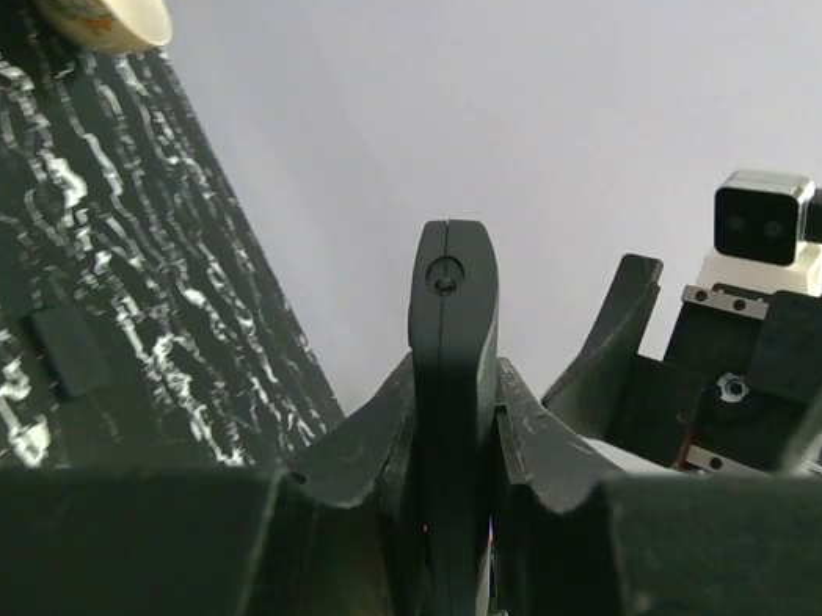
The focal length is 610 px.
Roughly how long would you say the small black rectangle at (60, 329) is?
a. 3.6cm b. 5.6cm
b
